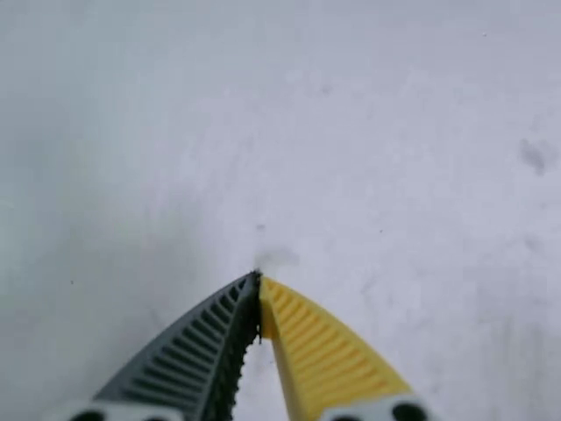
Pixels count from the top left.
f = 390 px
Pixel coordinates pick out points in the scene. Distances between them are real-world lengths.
Next, the distance between the point at (455, 274) and the point at (273, 321).
4.4 inches
Is the distance from the camera to the point at (415, 267) smaller than the distance from the camera to the point at (273, 321)? Reply YES or NO.
NO
Distance of the point at (549, 369) from the lens?
6.8 inches
What's nearer the camera in this picture, the point at (455, 274) or the point at (280, 339)?
The point at (280, 339)
Depth estimate for the point at (447, 314), please.
7.0 inches
Is the point at (168, 376) at less than 5.6 inches from the camera? Reply YES or NO.
YES
